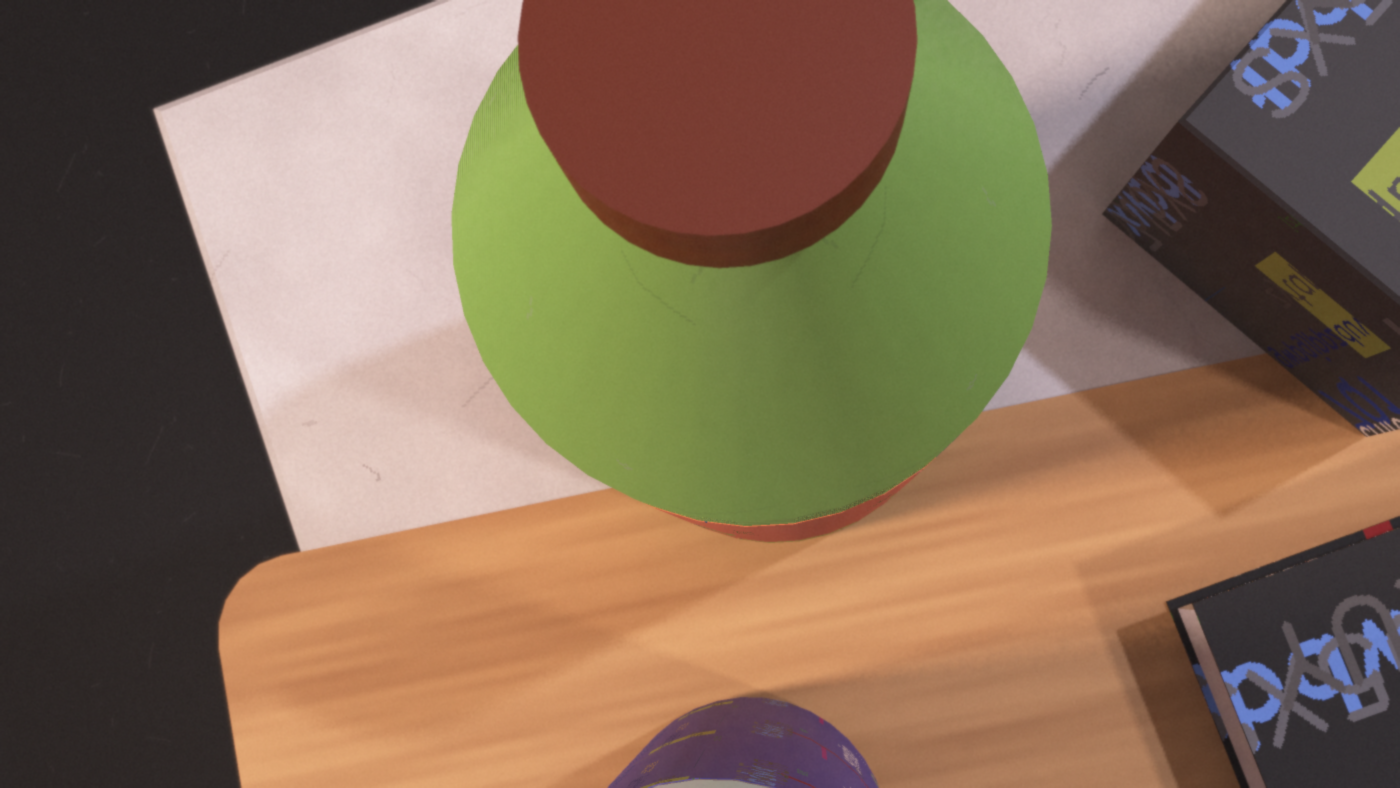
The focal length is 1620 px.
1. depth of the bottle at (x=745, y=184)
0.12 m
2. Distance, the spot at pixel (x=1262, y=13) to the spot at pixel (x=481, y=347)?
0.21 m
3. Who is nearer to the camera, the spot at pixel (x=1128, y=783) or the spot at pixel (x=136, y=367)?
the spot at pixel (x=1128, y=783)
4. what is distance of the spot at pixel (x=1262, y=13) to the camera
0.33 m
